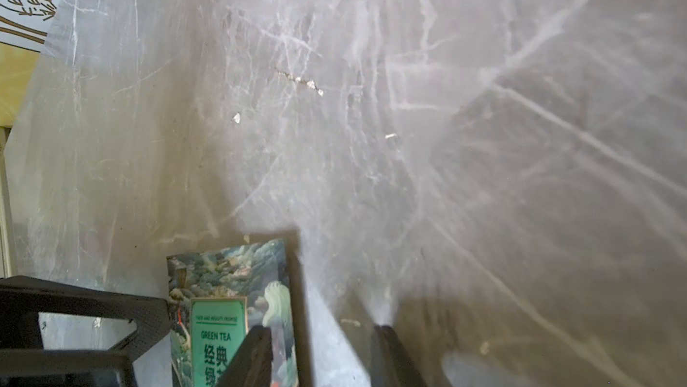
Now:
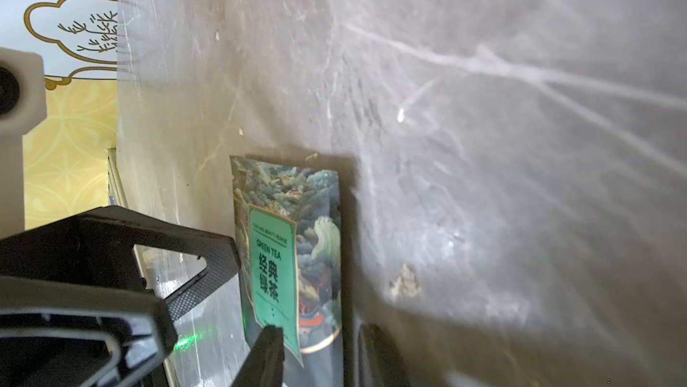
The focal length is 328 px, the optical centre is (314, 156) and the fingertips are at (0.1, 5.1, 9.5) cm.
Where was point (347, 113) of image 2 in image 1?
[414, 308]
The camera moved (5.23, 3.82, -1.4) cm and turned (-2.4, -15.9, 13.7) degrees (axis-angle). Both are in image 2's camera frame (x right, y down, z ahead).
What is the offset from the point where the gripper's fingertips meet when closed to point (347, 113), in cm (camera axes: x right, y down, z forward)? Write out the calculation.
Same point in image 1: (414, 308)
Lens distortion: small
Without the rotation = (414, 308) rotated by (2.4, 15.9, -13.7) degrees = (561, 270)
Shift in x = 561 − 347 = 214 px
Pixels from centre = 561 − 314 = 247 px
Depth = (focal length × move right − pixels from centre × move ahead) ÷ shift = (328 × 5.23 − 247 × (-1.4)) ÷ 214 = (1715.44 − (-345.8)) ÷ 214 = 2061.24 ÷ 214 = 9.6 cm
Right of the camera = (x − centre x) × depth ÷ focal length = (347 − 314) × 9.6 ÷ 328 = 1.0 cm
Down from the camera = (y − centre y) × depth ÷ focal length = (113 − 156) × 9.6 ÷ 328 = -1.3 cm
Offset = (right, down, depth) − fingertips = (1.0, -1.3, 9.6) − (0.1, 5.1, 9.5) = (0.9, -6.4, 0.1) cm
Is that point where the fingertips would close? no
